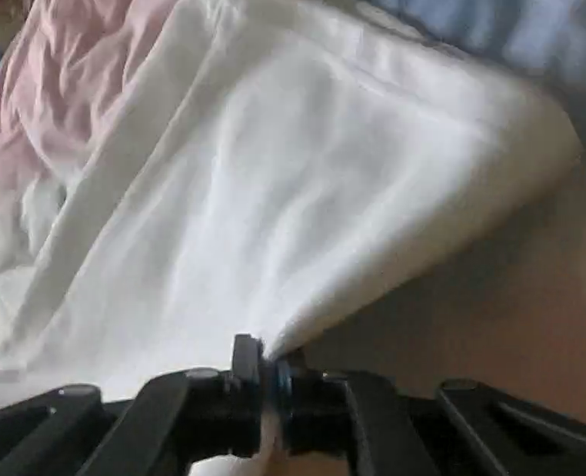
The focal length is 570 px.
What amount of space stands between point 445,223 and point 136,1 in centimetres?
31.3

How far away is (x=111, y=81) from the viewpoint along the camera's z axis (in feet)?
1.186

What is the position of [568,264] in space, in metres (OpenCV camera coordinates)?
(0.080, 0.008, 0.153)

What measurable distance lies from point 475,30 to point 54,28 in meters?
0.356

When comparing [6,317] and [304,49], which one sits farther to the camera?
[6,317]

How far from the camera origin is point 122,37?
369 millimetres

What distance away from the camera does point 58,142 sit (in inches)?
15.04

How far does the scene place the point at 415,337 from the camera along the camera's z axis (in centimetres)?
17.3

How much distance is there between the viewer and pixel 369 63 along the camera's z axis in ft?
0.590

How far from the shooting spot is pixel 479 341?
0.167 meters

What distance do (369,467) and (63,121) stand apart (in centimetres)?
37.9

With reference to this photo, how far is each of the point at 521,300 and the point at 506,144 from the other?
0.051 metres

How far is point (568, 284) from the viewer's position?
5.96 inches

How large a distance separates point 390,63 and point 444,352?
91 mm

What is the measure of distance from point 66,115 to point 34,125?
0.039m

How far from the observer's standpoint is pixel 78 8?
40.4cm

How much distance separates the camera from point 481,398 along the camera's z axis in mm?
87

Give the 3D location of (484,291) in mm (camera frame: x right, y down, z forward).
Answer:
(59, 17, 169)

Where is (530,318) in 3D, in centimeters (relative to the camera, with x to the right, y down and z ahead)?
(7.0, 2.4, 15.7)

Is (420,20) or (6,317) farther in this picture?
(6,317)
